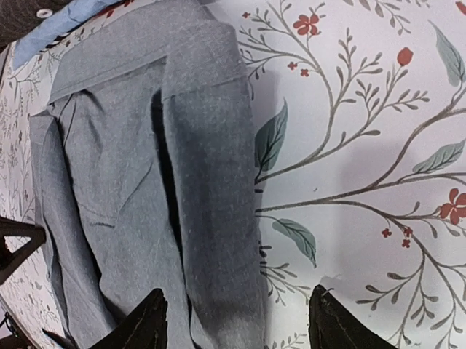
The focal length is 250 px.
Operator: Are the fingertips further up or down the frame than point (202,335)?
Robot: In the frame, the fingertips appear further up.
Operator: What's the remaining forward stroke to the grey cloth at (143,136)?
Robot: 5.9 centimetres more.
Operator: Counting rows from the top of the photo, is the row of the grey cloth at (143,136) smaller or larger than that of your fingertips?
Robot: The row number is smaller for the grey cloth at (143,136).
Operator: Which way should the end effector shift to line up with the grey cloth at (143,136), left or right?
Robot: Easy: left.
